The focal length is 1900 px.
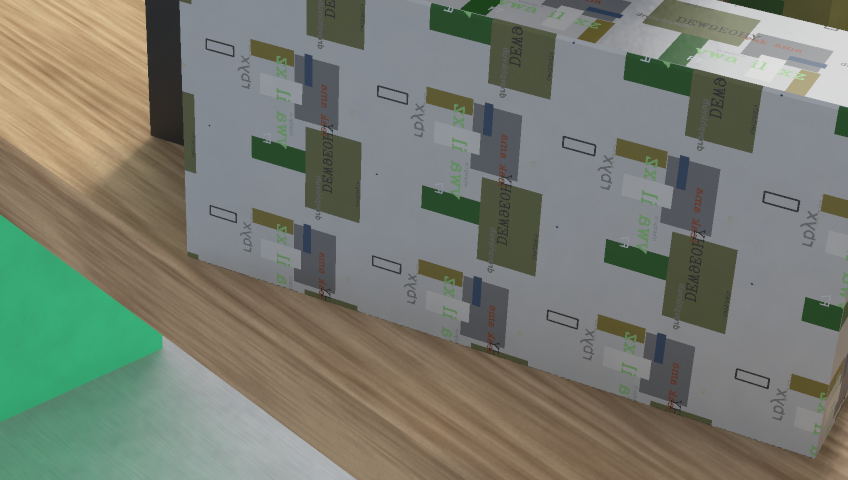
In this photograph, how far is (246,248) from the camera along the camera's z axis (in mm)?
521

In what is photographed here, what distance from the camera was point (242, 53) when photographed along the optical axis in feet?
1.61

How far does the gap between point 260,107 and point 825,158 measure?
0.15m

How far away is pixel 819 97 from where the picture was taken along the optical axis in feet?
1.39

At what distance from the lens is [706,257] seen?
1.489 feet

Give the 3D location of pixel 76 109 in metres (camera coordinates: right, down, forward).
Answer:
(-0.110, -0.041, 0.604)

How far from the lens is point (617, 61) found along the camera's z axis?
0.44 meters

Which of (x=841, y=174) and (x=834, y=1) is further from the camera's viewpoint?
(x=834, y=1)

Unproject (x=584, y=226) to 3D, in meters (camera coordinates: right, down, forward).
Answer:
(0.039, -0.003, 0.466)

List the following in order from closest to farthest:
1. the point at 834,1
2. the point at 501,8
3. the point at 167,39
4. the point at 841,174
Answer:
the point at 841,174, the point at 501,8, the point at 167,39, the point at 834,1

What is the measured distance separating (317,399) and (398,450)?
1.24 inches

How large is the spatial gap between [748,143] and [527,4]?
0.07 metres

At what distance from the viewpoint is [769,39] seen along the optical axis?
44.7 centimetres

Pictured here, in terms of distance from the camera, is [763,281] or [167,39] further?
[167,39]

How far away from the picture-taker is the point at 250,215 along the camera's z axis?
20.26 inches

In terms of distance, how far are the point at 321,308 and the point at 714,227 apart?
119 mm

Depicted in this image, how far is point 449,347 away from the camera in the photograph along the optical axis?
50.2 centimetres

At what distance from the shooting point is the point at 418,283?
499mm

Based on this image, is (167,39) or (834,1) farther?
(834,1)

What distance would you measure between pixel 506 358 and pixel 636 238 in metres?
0.06

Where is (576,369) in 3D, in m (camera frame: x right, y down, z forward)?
(0.039, 0.033, 0.488)

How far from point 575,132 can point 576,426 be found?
0.07 meters

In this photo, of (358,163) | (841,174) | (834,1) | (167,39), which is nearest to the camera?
(841,174)
